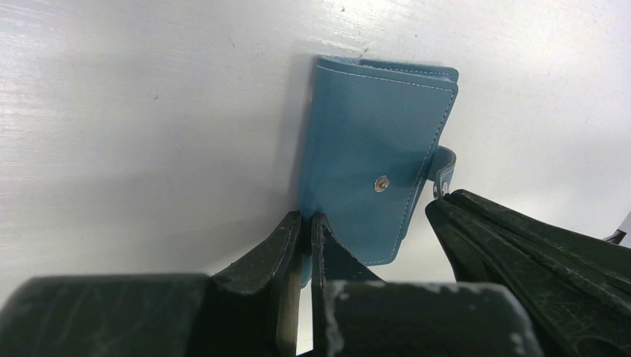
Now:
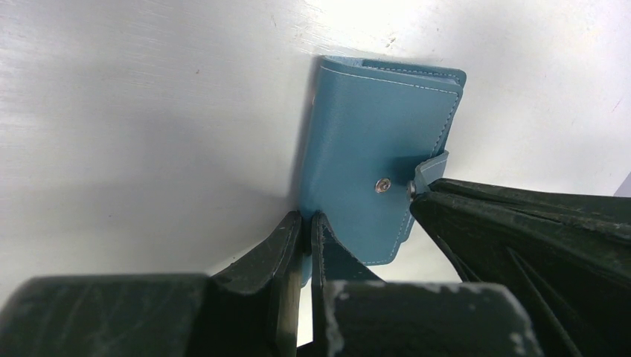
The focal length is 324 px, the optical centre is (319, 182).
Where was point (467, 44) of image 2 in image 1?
[453, 48]
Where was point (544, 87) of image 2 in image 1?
[548, 85]
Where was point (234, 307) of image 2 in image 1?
on the gripper
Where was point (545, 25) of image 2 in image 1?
[543, 22]
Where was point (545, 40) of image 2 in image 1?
[544, 37]
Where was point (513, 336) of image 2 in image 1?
on the gripper
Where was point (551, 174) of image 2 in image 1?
[566, 174]
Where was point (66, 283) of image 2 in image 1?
on the gripper
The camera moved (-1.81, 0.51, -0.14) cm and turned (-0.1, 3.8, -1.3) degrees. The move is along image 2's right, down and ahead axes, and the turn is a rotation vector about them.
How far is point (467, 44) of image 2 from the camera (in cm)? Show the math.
In image 1: (453, 48)
Lens distortion: small
With the camera's turn undone = (453, 48) rotated by (0.1, -3.8, 1.3) degrees = (431, 53)
Shift in x = 431 − 467 = -36 px
Pixels from centre = 431 − 319 = 112 px
Depth = (focal length × move right − pixels from centre × move ahead) ÷ shift = (324 × (-1.81) − 112 × (-0.14)) ÷ (-36) = (-586.44 − (-15.68)) ÷ (-36) = -570.76 ÷ (-36) = 15.9 cm
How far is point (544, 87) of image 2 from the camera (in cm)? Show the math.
In image 1: (548, 85)
Lens distortion: small
With the camera's turn undone = (548, 85) rotated by (0.1, -3.8, 1.3) degrees = (519, 93)
Shift in x = 519 − 544 = -25 px
Pixels from centre = 519 − 319 = 200 px
Depth = (focal length × move right − pixels from centre × move ahead) ÷ shift = (324 × (-1.81) − 200 × (-0.14)) ÷ (-25) = (-586.44 − (-28)) ÷ (-25) = -558.44 ÷ (-25) = 22.3 cm
